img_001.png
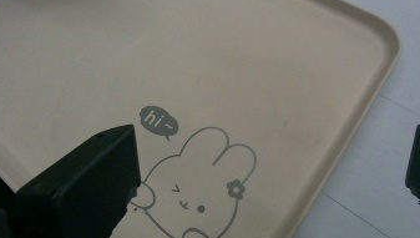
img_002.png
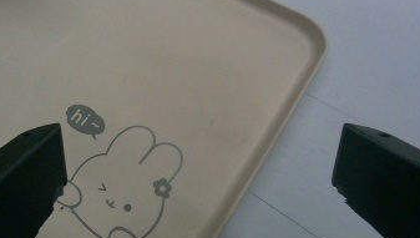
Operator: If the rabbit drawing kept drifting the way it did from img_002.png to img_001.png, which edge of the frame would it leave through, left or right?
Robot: right
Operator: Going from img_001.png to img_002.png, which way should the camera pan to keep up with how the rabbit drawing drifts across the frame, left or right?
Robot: left
